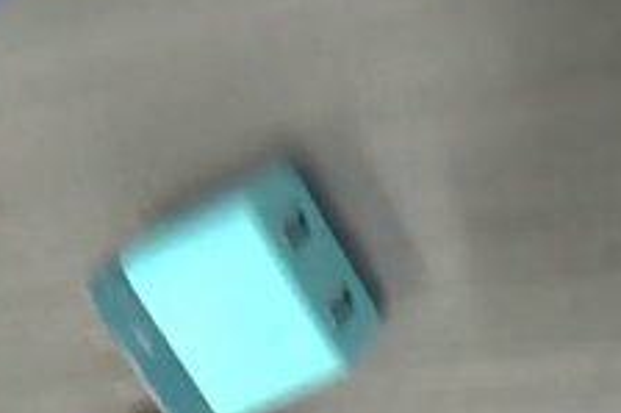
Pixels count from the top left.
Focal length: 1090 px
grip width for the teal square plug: 2 inches
